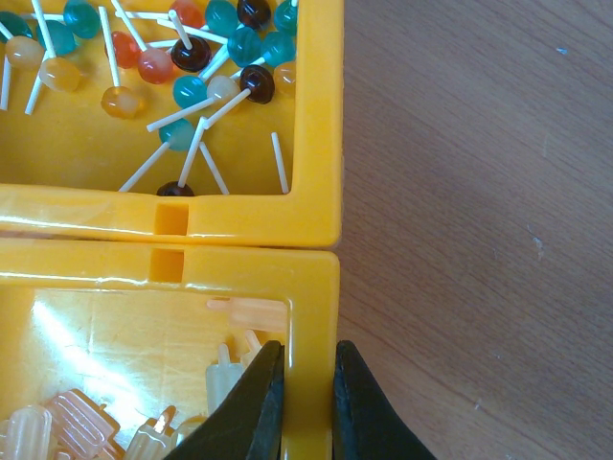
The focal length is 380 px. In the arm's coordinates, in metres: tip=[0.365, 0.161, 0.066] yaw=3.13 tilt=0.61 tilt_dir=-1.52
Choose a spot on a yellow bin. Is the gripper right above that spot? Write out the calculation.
Yellow bin: pixel (67, 153)
Where the gripper would land: (311, 362)
Error right in the picture ≈ -0.108 m
Error up in the picture ≈ 0.075 m
Picture right, in the arm's axes = (cos(yaw), sin(yaw)) = (cos(3.13), sin(3.13)) = (-1.000, 0.012)
Picture up, in the arm's axes = (-sin(yaw), cos(yaw)) = (-0.012, -1.000)
Move = error right × picture right + error up × picture up = -0.108 × (-1.000, 0.012) + 0.075 × (-0.012, -1.000) = (0.107, -0.076) m
Target = tip + move = (0.365, 0.161) + (0.107, -0.076) = (0.472, 0.085) m
Distance to move = √(0.107² + (-0.076)²) = 0.131 m
Lined up (within 0.02 m)? 0.131 ≥ 0.02, so no
